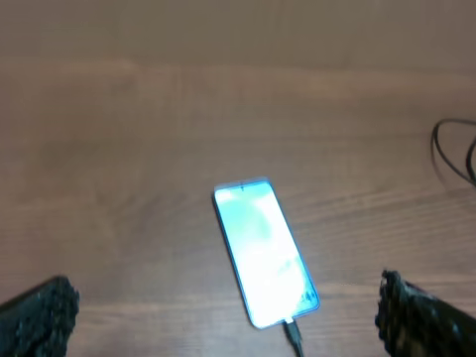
Along the camera's viewing axis, the phone seen at (x=277, y=287) is 33cm out.
Relative to my fingers, the phone seen at (x=277, y=287) is on my right.
